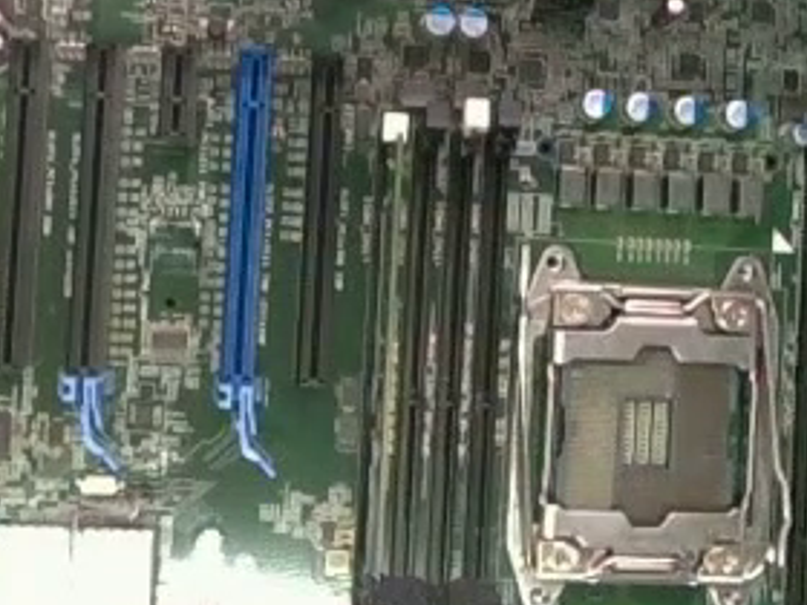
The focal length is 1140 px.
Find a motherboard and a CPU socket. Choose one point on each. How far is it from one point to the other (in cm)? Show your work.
Motherboard: at (295, 260), depth ≈ 31.6 cm
CPU socket: at (647, 468), depth ≈ 32.0 cm
Gap in the image plane ≈ 11.5 cm
Depth gap = 32.0 − 31.6 = 0.4 cm
Distance = √(gap in the image plane² + depth gap²) = √(11.5² + 0.4²) = 11.5 cm
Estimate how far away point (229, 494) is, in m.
0.313
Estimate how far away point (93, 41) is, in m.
0.307
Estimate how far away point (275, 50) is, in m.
0.318
